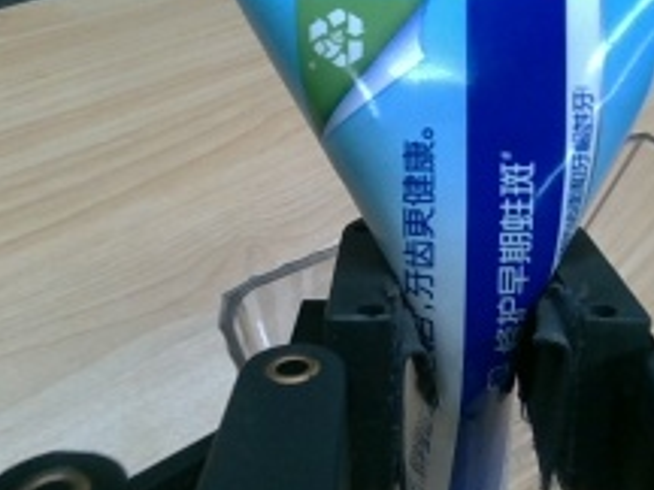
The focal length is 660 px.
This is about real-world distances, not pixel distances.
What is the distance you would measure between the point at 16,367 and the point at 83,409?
2.9 cm

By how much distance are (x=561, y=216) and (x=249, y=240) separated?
0.638 feet

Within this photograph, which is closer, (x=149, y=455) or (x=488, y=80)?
(x=488, y=80)

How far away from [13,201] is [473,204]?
236 millimetres

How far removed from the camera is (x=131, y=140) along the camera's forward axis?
11.33 inches

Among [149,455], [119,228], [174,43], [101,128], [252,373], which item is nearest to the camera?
[252,373]

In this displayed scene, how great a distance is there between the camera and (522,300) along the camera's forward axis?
0.084 meters

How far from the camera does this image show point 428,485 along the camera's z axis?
94 mm

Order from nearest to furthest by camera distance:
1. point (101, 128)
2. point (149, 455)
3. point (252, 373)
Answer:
point (252, 373)
point (149, 455)
point (101, 128)

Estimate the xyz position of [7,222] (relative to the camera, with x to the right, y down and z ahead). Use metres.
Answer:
(-0.122, -0.009, 0.266)

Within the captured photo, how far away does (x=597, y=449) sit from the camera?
0.250 ft

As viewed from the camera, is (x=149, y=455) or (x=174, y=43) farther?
(x=174, y=43)

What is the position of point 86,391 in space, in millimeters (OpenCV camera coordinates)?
(-81, 50, 234)

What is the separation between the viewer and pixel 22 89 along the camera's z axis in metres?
0.299

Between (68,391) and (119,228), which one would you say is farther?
(119,228)

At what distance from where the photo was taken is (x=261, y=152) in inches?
11.30

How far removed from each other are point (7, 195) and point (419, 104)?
0.779 ft

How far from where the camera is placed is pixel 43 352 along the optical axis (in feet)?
0.788

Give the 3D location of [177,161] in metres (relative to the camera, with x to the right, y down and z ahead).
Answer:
(-0.062, -0.035, 0.283)

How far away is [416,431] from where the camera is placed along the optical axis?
0.092 m

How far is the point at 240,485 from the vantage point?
0.186 feet
